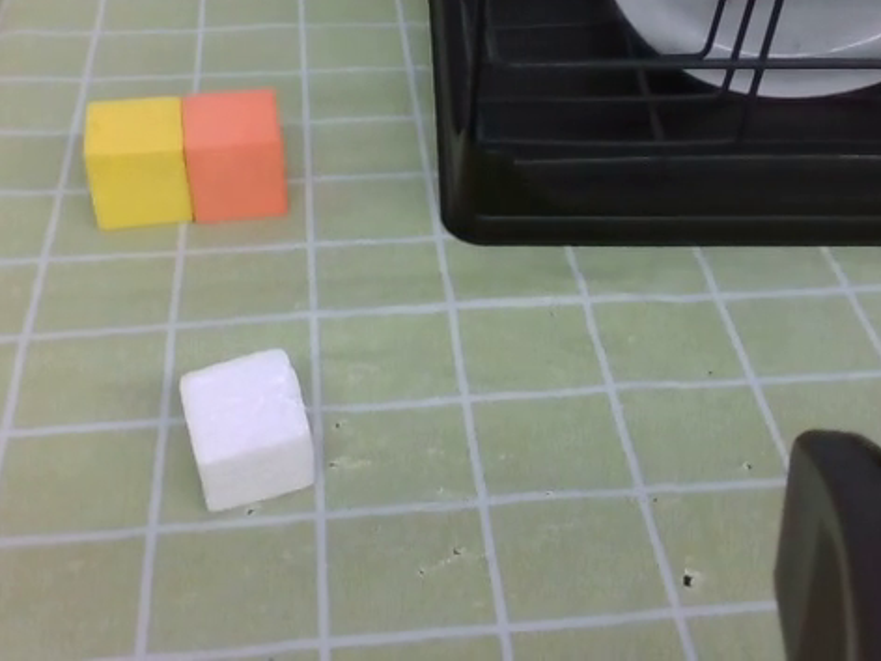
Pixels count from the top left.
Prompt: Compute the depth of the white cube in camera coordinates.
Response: Approx. 0.344 meters.

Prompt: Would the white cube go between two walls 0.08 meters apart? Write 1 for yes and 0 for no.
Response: 1

